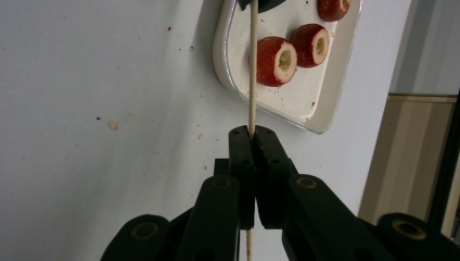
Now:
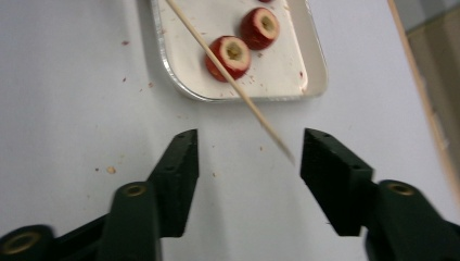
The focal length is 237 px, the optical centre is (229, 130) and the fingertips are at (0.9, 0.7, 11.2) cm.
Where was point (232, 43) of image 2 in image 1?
[287, 51]
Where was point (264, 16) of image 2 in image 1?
[321, 38]
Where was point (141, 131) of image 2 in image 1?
[163, 95]
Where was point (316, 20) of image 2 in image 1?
[349, 61]
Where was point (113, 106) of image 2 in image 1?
[145, 53]
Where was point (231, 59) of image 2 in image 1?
[279, 66]
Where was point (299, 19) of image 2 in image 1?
[338, 52]
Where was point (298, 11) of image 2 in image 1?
[340, 44]
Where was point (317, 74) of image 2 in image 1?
[325, 111]
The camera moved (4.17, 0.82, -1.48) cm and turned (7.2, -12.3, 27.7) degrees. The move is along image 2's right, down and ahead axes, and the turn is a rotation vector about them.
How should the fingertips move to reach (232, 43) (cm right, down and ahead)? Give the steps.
In image 1: (287, 51)
Lens distortion: small
Without the rotation = (287, 51) rotated by (-7.2, 12.3, -27.7) degrees = (300, 48)
Parallax in x = 300 - 232 = 68 px
Pixels from centre = 300 - 229 = 71 px
Depth = (focal length * move right - pixels from centre * move ahead) / parallax = (237 * 4.17 - 71 * (-1.48)) / 68 = (988.29 - (-105.08)) / 68 = 1093.37 / 68 = 16.1 cm
Right of the camera = (x - centre x) * depth / focal length = (232 - 229) * 16.1 / 237 = 0.2 cm
Down from the camera = (y - centre y) * depth / focal length = (43 - 130) * 16.1 / 237 = -5.9 cm
From the fingertips = (right, down, depth) - fingertips = (0.2, -5.9, 16.1) - (0.9, 0.7, 11.2) = (-0.7, -6.6, 4.9) cm
Would closing now pinch that exact spot? no
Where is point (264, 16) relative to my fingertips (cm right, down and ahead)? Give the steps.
In image 1: (321, 38)
Lens distortion: small
Without the rotation = (321, 38) rotated by (-7.2, 12.3, -27.7) degrees = (326, 18)
Parallax in x = 326 - 264 = 62 px
Pixels from centre = 326 - 229 = 97 px
Depth = (focal length * move right - pixels from centre * move ahead) / parallax = (237 * 4.17 - 97 * (-1.48)) / 62 = (988.29 - (-143.56)) / 62 = 1131.85 / 62 = 18.3 cm
Right of the camera = (x - centre x) * depth / focal length = (264 - 229) * 18.3 / 237 = 2.7 cm
Down from the camera = (y - centre y) * depth / focal length = (16 - 130) * 18.3 / 237 = -8.8 cm
From the fingertips = (right, down, depth) - fingertips = (2.7, -8.8, 18.3) - (0.9, 0.7, 11.2) = (1.8, -9.5, 7.1) cm
Would closing now pinch that exact spot? no
